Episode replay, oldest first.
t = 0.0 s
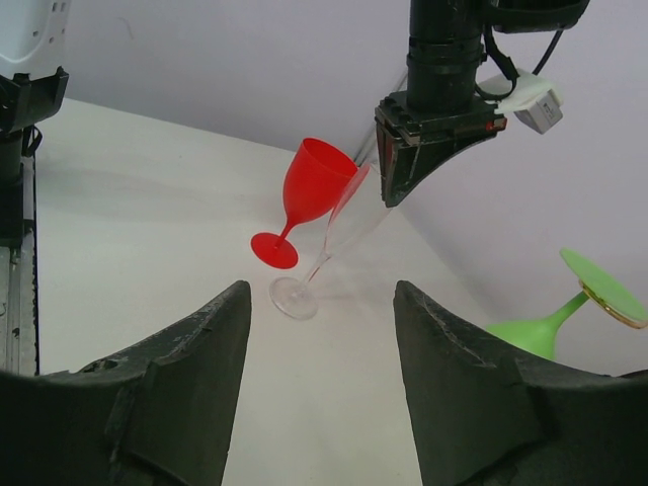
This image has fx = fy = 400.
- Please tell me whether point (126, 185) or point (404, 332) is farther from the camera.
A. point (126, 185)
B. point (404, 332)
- A
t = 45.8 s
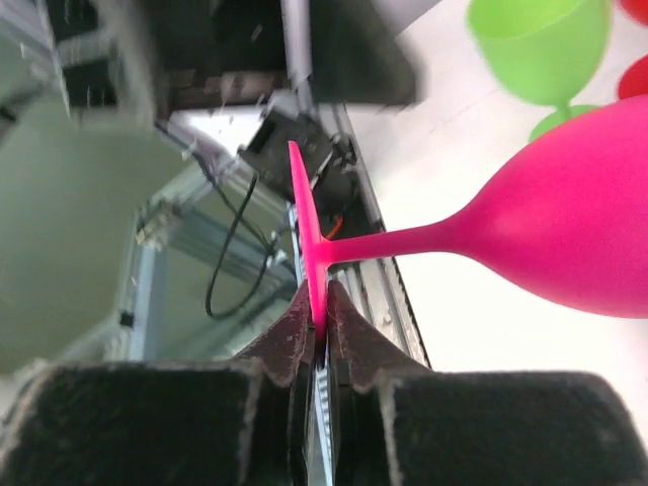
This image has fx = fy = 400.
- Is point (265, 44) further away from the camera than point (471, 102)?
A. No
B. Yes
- A
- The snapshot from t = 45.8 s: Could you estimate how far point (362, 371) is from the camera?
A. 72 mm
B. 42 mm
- A
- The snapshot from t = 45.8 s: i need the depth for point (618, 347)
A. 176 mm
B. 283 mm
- B
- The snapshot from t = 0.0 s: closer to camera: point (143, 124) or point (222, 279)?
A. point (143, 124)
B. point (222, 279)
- B
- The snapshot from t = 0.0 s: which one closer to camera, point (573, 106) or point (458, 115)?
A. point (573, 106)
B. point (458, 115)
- B
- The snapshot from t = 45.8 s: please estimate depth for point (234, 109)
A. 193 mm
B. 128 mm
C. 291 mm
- A
